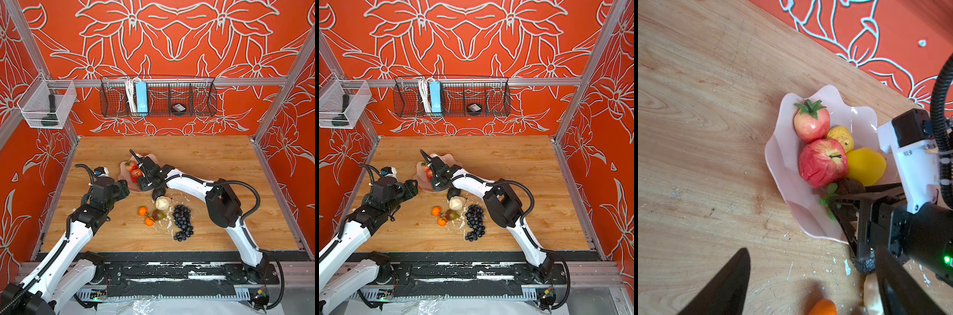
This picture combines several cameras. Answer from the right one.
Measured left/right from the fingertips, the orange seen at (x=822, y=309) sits 0.015 metres to the right.
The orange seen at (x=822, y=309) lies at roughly 0.215 metres from the camera.
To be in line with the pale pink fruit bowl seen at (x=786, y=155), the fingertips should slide 0.036 metres to the left.
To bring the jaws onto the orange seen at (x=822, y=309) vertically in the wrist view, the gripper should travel 0.165 metres down.
